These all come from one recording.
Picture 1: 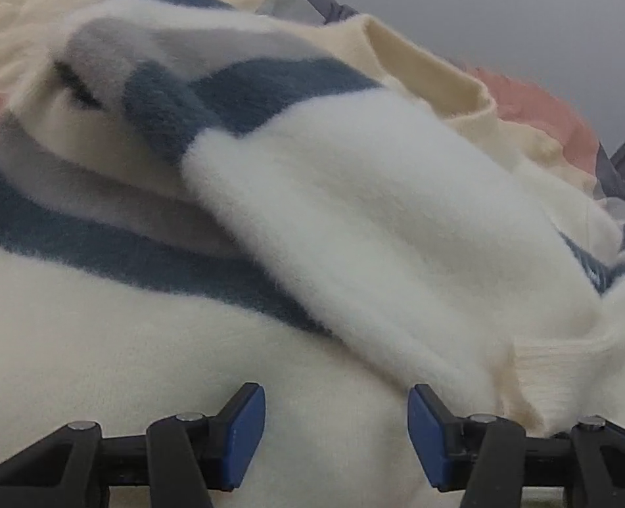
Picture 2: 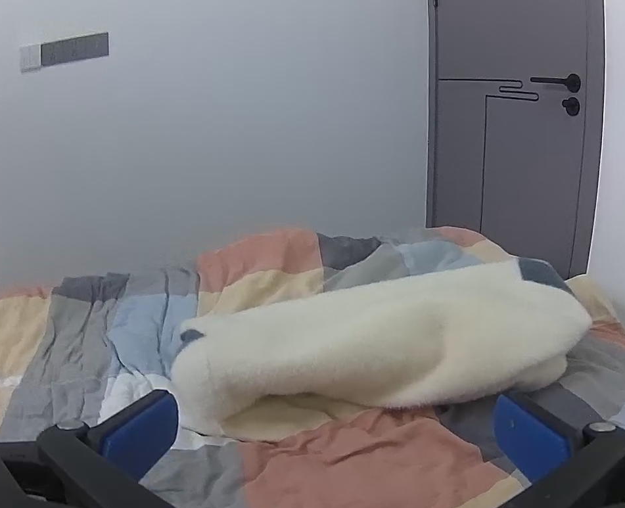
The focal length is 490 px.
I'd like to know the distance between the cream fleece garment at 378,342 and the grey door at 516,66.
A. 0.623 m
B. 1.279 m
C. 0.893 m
B
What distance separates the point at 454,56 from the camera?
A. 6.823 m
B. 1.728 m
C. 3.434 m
B
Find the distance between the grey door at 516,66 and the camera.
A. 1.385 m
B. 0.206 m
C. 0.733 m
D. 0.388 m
A
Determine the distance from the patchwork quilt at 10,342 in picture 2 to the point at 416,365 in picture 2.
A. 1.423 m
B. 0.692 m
B
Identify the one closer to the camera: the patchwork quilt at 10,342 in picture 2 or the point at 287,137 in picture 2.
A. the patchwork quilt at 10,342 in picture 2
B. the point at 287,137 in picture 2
A
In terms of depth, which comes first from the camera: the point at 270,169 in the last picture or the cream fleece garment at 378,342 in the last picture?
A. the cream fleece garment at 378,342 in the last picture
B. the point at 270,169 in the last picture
A
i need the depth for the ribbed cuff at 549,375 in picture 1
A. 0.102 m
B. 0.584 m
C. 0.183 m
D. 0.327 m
C
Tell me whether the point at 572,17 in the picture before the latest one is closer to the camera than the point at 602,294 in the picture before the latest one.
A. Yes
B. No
B
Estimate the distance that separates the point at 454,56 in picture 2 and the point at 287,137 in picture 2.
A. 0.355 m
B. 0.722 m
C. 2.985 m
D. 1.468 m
B
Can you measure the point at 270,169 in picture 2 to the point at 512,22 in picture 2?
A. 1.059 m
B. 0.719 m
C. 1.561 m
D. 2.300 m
A
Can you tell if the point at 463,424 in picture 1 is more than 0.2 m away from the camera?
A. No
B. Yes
A
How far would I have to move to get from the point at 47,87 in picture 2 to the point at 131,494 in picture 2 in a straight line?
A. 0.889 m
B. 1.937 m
B
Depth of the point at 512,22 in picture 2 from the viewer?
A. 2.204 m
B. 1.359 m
B
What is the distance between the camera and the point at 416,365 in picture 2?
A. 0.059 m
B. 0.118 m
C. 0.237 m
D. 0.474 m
D
